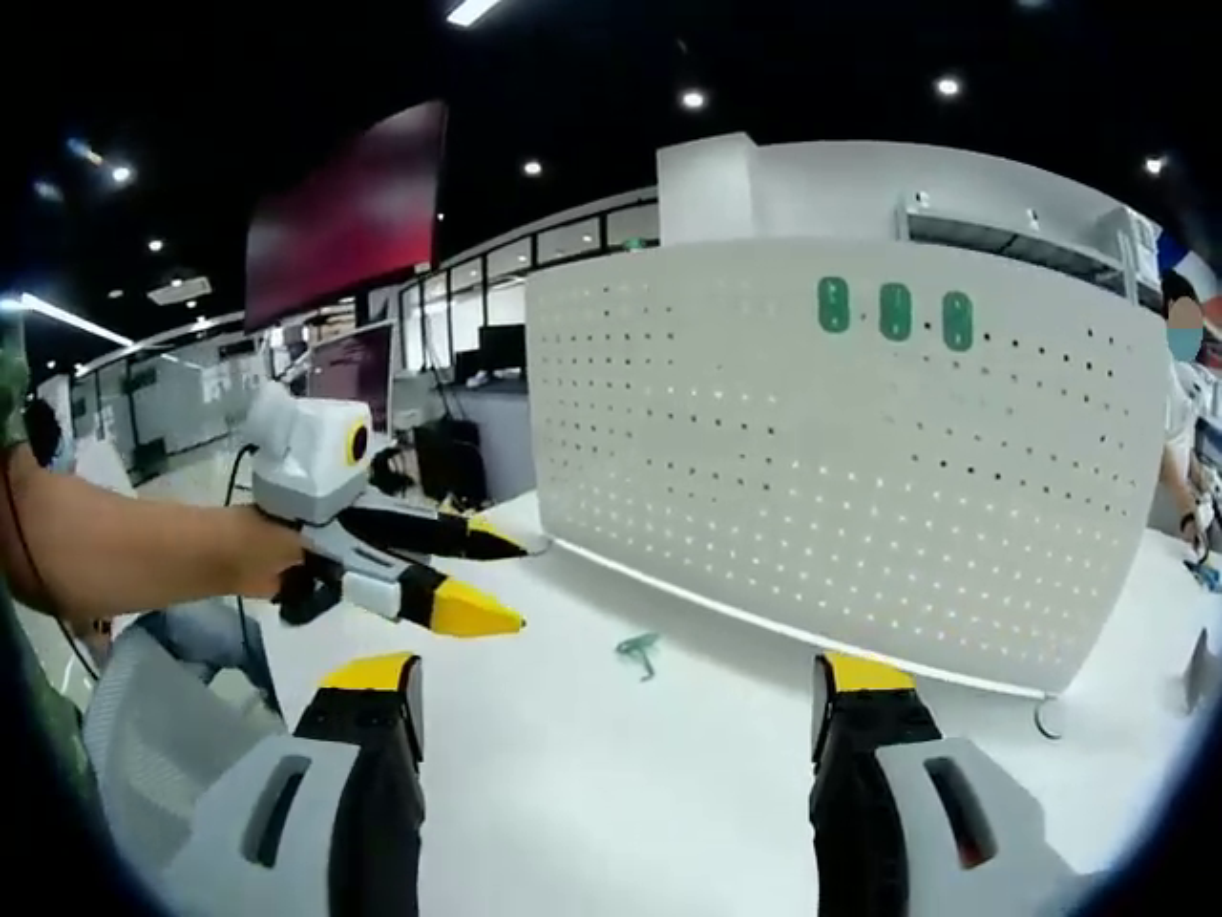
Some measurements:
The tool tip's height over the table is 18.8 centimeters.
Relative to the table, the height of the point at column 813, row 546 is 10.7 centimeters.
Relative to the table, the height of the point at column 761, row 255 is 35.7 centimeters.
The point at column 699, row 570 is 4.3 centimeters above the table.
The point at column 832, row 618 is 3.6 centimeters above the table.
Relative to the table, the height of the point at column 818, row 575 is 7.9 centimeters.
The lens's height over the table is 28.2 centimeters.
